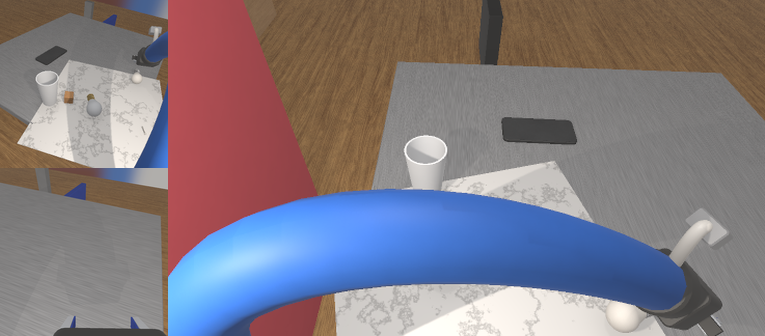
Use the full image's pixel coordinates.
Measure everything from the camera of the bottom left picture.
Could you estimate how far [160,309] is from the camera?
0.225m

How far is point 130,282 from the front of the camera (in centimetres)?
26.3

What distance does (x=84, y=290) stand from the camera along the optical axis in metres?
0.250

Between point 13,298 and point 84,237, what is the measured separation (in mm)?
205

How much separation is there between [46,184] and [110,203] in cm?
165.9

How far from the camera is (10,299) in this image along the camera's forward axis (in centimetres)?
23.7

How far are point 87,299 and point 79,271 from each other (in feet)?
0.202

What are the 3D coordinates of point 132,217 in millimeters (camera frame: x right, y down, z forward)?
(156, -112, 451)

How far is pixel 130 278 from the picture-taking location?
0.886ft

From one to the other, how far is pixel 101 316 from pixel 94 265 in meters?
0.105

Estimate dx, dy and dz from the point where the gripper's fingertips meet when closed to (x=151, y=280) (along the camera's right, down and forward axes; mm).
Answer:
(108, -25, 105)

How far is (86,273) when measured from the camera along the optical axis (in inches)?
10.92

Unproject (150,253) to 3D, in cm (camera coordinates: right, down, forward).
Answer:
(15.5, 0.5, 32.3)

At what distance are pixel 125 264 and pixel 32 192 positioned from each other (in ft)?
1.550

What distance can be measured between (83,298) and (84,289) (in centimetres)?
1.8

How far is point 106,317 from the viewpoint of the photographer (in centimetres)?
21.5

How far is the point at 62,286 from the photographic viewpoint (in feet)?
0.841

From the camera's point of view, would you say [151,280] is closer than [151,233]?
Yes

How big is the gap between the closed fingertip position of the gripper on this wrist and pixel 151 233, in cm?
31.0

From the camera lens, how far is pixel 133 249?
33.4 cm

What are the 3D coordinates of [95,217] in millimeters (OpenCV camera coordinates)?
(37, -108, 444)
